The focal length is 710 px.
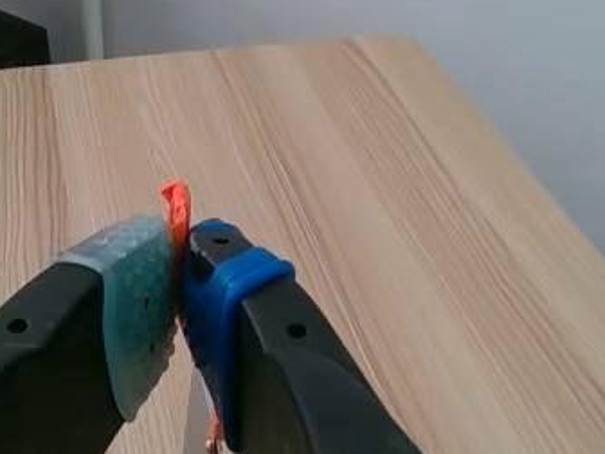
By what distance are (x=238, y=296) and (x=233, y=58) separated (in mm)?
632

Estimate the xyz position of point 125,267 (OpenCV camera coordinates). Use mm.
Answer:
(-27, 6, 106)

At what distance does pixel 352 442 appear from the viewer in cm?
7.0

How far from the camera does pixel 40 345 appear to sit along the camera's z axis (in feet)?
0.270

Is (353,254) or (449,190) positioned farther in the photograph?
(449,190)

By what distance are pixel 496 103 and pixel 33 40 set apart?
2.479 feet

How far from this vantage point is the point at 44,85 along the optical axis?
64.4 cm

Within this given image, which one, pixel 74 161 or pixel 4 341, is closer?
pixel 4 341

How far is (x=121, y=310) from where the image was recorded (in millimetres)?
105

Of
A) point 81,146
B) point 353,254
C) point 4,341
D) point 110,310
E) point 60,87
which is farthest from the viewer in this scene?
point 60,87

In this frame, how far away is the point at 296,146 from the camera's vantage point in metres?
0.618

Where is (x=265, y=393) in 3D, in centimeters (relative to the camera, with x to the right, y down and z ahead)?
(-0.5, 2.1, 8.8)

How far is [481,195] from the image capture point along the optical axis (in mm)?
596

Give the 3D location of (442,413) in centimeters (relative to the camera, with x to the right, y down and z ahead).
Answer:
(8.7, 11.7, 44.9)

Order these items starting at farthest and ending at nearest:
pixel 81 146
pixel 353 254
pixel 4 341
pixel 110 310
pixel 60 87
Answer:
pixel 60 87 > pixel 81 146 > pixel 353 254 > pixel 110 310 > pixel 4 341

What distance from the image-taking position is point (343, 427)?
72mm

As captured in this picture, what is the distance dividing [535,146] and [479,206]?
0.469m

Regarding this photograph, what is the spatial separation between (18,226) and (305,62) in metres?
0.334

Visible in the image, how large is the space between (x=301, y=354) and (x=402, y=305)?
1.406ft

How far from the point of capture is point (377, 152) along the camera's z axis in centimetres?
62.2

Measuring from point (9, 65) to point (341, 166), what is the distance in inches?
30.61

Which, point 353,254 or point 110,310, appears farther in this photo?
point 353,254

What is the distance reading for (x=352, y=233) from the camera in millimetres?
551
